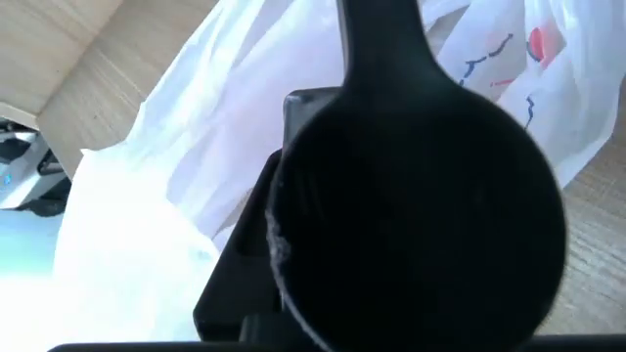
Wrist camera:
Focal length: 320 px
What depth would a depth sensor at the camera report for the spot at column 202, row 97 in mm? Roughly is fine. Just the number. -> 205
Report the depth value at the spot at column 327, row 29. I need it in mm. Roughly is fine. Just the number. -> 230
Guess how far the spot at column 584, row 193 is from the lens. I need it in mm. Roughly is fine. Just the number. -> 176
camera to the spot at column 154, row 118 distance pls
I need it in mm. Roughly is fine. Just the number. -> 194
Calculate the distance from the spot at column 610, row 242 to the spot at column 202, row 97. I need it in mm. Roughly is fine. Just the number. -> 244
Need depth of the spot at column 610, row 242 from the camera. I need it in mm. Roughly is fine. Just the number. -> 164
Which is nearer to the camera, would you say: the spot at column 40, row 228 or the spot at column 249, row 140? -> spot at column 249, row 140
